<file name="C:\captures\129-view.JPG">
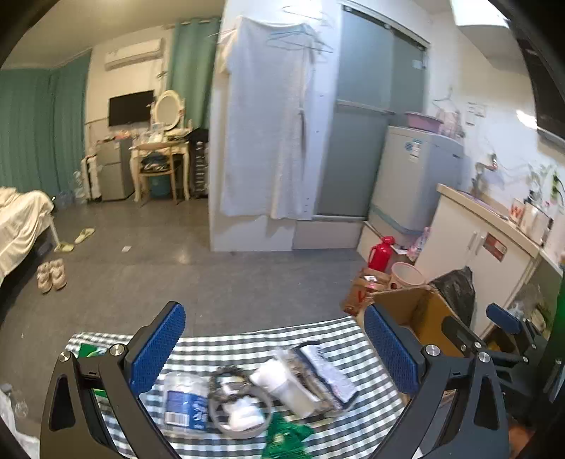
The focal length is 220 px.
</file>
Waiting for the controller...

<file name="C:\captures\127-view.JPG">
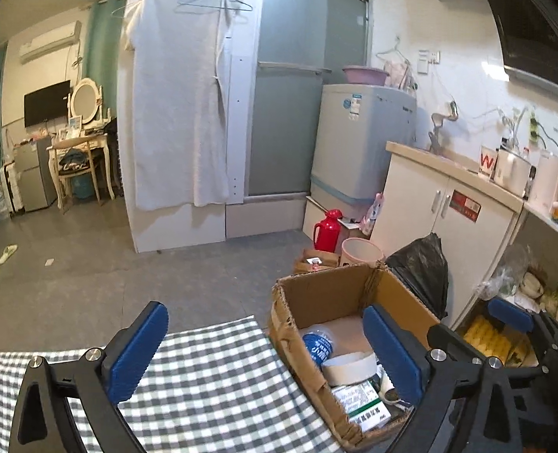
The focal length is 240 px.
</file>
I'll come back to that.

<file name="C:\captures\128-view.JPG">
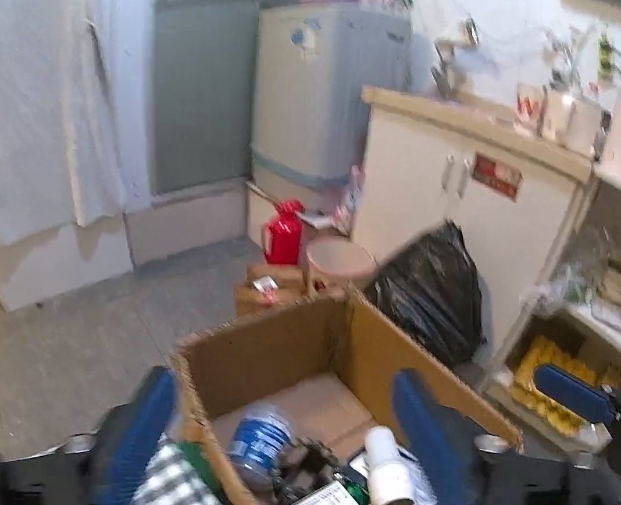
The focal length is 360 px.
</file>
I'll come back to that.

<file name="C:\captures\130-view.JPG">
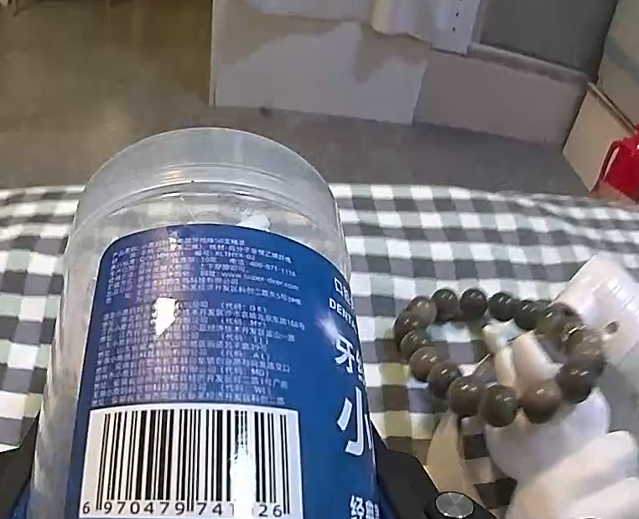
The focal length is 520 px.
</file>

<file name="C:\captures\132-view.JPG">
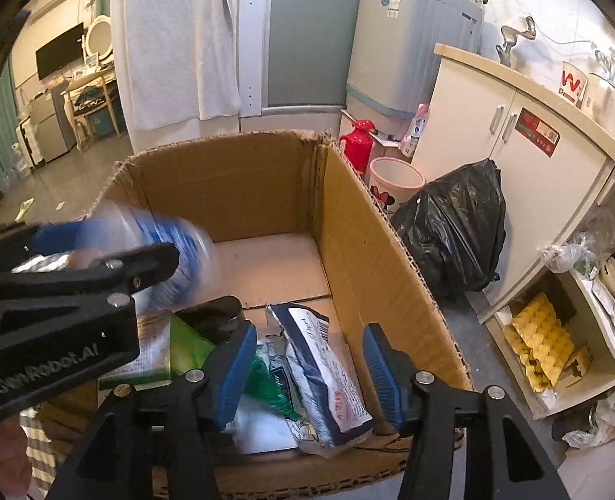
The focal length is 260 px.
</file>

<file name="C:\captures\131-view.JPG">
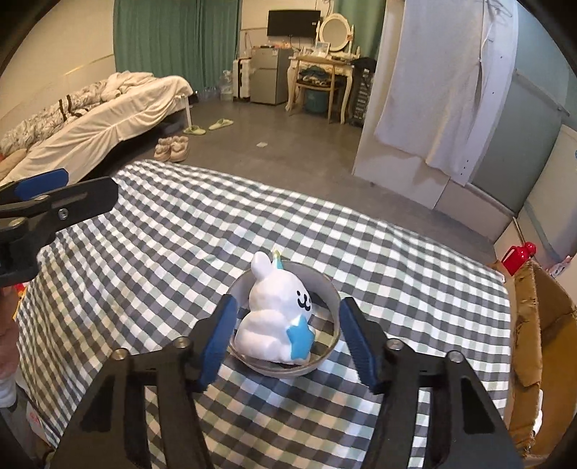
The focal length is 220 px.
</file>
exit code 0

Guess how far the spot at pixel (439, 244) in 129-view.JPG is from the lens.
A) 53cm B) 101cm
B) 101cm
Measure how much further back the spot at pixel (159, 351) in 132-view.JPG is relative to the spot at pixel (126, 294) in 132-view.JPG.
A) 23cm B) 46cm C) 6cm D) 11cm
C) 6cm
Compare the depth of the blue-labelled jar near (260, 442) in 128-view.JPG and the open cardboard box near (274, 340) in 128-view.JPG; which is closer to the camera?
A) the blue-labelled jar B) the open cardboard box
A) the blue-labelled jar
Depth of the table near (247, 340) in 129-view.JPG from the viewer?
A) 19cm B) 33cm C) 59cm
B) 33cm
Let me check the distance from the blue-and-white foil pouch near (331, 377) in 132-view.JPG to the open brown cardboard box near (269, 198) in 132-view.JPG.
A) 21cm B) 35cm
A) 21cm
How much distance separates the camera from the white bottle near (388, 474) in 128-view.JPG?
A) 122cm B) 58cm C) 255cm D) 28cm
D) 28cm
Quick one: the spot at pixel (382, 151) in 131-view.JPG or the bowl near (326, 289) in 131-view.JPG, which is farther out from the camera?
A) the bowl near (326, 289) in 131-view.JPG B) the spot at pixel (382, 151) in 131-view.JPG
B) the spot at pixel (382, 151) in 131-view.JPG
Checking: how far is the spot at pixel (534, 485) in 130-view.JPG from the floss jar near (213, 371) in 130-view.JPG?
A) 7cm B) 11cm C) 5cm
B) 11cm
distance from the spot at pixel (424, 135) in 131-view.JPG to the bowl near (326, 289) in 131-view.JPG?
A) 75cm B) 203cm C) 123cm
C) 123cm
